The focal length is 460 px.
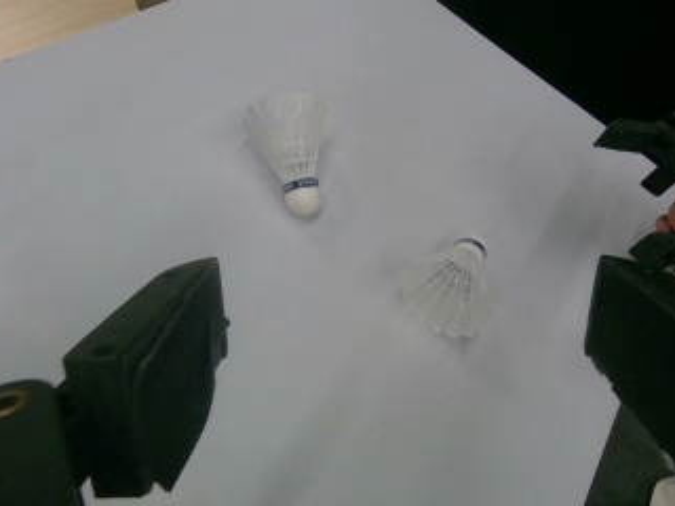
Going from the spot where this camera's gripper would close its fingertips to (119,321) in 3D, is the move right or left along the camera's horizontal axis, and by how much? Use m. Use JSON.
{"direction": "left", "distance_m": 0.049}

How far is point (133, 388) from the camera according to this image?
6.4 centimetres

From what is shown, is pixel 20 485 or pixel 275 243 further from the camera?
pixel 275 243

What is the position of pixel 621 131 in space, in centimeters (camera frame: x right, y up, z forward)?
(20.5, 8.8, 31.9)

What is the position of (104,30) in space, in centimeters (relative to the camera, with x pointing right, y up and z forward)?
(-18.3, 17.5, 36.7)

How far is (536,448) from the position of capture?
0.985 feet

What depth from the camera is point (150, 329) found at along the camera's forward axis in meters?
0.070

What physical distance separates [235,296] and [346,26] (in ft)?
1.001

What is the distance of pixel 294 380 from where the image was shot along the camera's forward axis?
281 mm

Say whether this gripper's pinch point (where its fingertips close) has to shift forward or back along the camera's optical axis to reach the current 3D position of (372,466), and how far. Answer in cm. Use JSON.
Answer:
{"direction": "forward", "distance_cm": 15.6}

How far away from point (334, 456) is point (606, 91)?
0.621m

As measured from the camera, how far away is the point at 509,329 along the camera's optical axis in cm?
33.9

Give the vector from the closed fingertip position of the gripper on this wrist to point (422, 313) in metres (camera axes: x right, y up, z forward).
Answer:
(0.046, -0.036, 0.213)

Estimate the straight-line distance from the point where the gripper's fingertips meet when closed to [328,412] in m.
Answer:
0.188

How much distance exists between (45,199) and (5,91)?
0.297ft

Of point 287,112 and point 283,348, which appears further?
point 287,112

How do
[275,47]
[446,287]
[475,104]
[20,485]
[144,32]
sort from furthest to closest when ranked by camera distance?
[475,104]
[275,47]
[144,32]
[446,287]
[20,485]

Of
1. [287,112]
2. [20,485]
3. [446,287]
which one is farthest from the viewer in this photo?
[446,287]

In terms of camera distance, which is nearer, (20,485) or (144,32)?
(20,485)

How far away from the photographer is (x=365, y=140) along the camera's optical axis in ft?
1.273

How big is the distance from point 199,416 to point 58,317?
8.78 inches

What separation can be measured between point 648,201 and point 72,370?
53.0cm

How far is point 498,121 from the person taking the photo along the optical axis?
1.464ft

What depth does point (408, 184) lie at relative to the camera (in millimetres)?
378

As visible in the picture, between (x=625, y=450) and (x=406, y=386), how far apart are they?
0.273m

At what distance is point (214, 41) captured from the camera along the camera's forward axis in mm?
393

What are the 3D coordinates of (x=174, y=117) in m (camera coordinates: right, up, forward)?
(-0.121, 0.102, 0.347)
